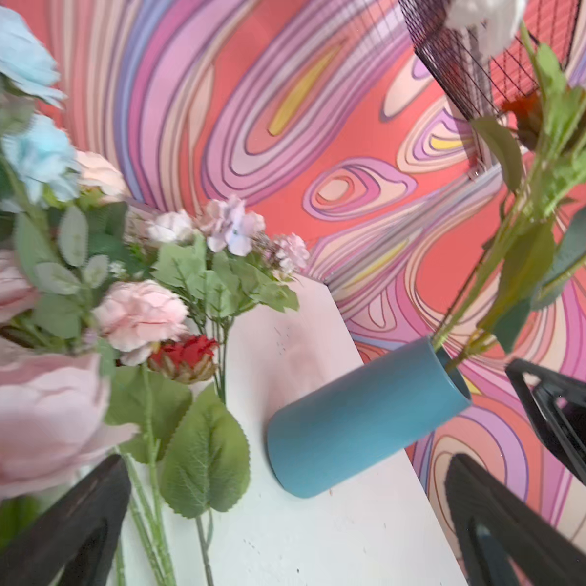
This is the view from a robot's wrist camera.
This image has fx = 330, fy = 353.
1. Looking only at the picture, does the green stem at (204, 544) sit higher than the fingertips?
No.
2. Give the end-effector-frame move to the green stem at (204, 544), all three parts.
2.6 in to the left, 8.2 in down, 3.6 in forward.
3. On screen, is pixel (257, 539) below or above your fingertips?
Below.
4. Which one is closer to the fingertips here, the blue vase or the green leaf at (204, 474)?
The green leaf.
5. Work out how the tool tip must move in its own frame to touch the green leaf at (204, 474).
2.5 in to the left, 6.0 in down, 4.3 in forward.
